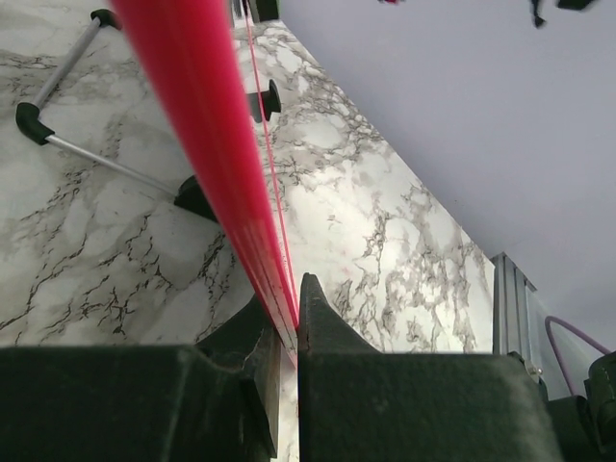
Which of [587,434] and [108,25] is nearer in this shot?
[108,25]

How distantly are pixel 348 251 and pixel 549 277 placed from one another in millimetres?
441

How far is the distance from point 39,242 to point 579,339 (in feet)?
2.548

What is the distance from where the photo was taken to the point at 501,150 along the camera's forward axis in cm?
54.1

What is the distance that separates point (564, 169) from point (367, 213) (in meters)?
0.315

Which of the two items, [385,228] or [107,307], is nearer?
[107,307]

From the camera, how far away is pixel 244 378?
0.049m

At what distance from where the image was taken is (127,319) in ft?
0.664

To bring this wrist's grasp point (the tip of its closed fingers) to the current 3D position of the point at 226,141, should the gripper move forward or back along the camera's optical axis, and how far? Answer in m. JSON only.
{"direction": "back", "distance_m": 0.103}

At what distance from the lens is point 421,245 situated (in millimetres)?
468

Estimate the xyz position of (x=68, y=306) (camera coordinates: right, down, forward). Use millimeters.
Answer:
(-121, 36, 187)

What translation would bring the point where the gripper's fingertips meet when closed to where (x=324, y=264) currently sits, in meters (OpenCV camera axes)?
(0.019, 0.006, 0.182)

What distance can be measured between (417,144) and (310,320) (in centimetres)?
54.2

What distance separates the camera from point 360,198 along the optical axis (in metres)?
0.429

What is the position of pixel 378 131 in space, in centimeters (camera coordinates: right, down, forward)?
(10.8, -16.5, 59.5)

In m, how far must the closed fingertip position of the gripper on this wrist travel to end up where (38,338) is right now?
0.125

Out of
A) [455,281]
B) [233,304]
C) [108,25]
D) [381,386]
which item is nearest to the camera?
[381,386]

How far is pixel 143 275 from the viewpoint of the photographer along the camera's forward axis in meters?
0.220

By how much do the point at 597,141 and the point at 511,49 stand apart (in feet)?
0.547

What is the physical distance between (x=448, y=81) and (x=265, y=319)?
52.8 cm

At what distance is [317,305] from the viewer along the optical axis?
10.8 cm

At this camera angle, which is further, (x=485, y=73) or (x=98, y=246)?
(x=485, y=73)

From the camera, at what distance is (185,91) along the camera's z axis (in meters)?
0.040

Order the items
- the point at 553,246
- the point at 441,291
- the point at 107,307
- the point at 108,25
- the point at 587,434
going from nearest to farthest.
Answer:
the point at 107,307, the point at 108,25, the point at 587,434, the point at 441,291, the point at 553,246

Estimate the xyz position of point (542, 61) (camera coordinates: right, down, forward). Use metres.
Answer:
(0.292, -0.220, 0.469)

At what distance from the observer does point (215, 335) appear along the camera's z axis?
3.42 inches

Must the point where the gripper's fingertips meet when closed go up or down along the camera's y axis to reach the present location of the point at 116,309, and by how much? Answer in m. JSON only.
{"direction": "down", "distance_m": 0.021}
